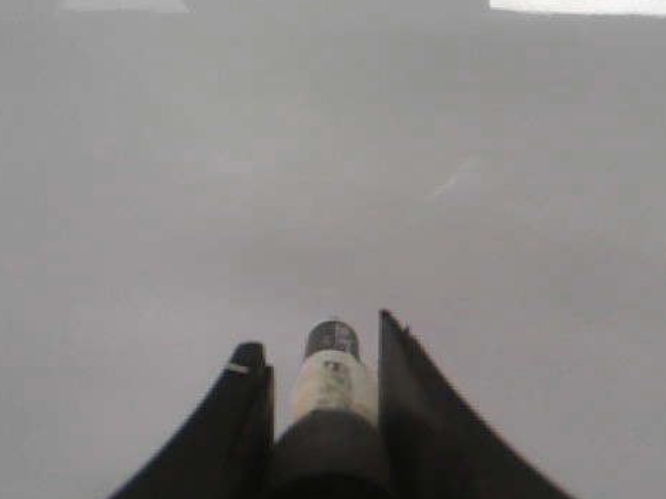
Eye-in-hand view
Q: Seen from the camera, which is farther off, the whiteboard at <323, 133> or the black-tipped marker at <331, 374>?
A: The whiteboard.
Q: camera to the spot at <220, 207> distance pls
Answer in cm.
A: Approximately 28.0 cm.
Q: Tell me how far into the scene the spot at <603, 367> sits, measured from the camera. Answer in cm.
A: Approximately 26.7 cm.
Q: Is it the spot at <457, 111> or the spot at <144, 496> that's farther from the camera?
A: The spot at <457, 111>.
Q: How far back from the lens is the spot at <525, 157> (cm)?
A: Approximately 25.4 cm.
Q: depth from camera for the spot at <429, 317>
Answer in cm.
A: Approximately 27.4 cm.
Q: depth from camera for the spot at <616, 238>
Answer in cm.
A: Approximately 25.5 cm.
Q: Between the black-tipped marker at <331, 374> and the spot at <220, 207>, what's the distance (cm)?
A: Approximately 18.8 cm.
